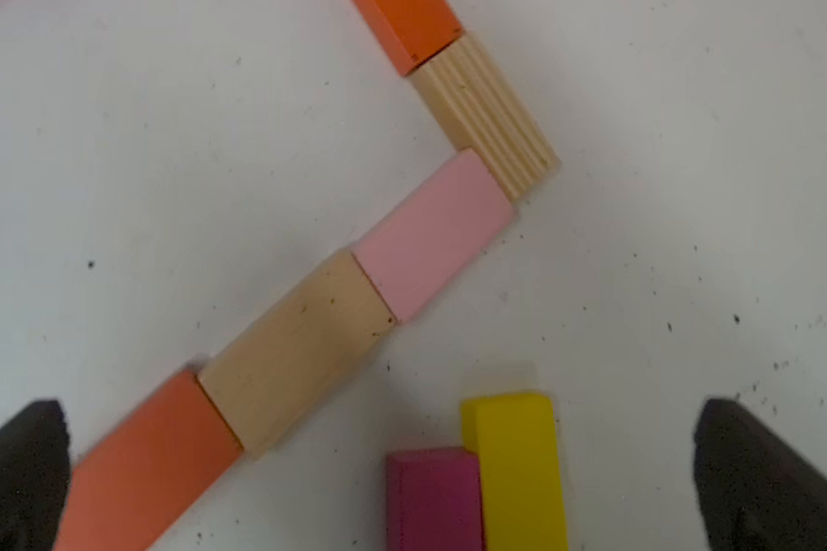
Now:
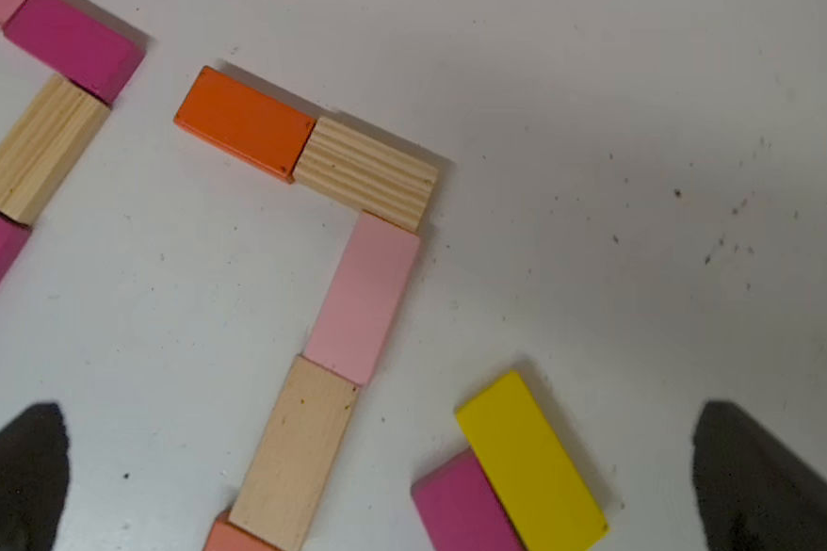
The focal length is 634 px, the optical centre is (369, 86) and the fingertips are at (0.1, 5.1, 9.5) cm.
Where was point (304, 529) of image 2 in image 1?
[275, 436]
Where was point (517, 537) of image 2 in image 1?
out of view
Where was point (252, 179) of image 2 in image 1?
[365, 46]
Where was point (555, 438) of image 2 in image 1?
[557, 486]
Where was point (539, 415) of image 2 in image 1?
[551, 451]
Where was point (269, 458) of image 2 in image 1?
[272, 338]
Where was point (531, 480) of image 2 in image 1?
[519, 514]
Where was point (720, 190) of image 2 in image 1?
[770, 340]
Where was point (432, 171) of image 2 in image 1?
[549, 156]
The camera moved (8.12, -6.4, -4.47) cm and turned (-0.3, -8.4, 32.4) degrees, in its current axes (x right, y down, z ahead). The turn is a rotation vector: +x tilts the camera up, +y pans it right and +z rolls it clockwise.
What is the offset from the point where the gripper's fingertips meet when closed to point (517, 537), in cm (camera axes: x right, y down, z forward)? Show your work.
Match in image 1: out of view, so can't triangulate
Depth by eye ≈ 23.9 cm
Right of the camera ≈ 5.6 cm
Down from the camera ≈ 15.9 cm
Offset = (right, down, depth) − fingertips = (5.6, 15.9, 23.9) − (0.1, 5.1, 9.5) = (5.5, 10.8, 14.4) cm
Would the fingertips close on that exact spot? no
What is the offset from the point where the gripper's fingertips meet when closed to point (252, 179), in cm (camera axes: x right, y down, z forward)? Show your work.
Match in image 1: (365, 46)
Lens distortion: small
Without the rotation = (365, 46) rotated by (0.3, 8.4, -32.4) degrees = (432, 25)
Shift in x = 432 − 252 = 180 px
Pixels from centre = 432 − 369 = 63 px
Depth = (focal length × move right − pixels from centre × move ahead) / shift = (634 × 8.12 − 63 × (-4.47)) / 180 = (5148.08 − (-281.61)) / 180 = 5429.69 / 180 = 30.2 cm
Right of the camera ≈ -5.6 cm
Down from the camera ≈ 4.1 cm
Offset = (right, down, depth) − fingertips = (-5.6, 4.1, 30.2) − (0.1, 5.1, 9.5) = (-5.7, -1.0, 20.7) cm
Would the fingertips close on that exact spot? no
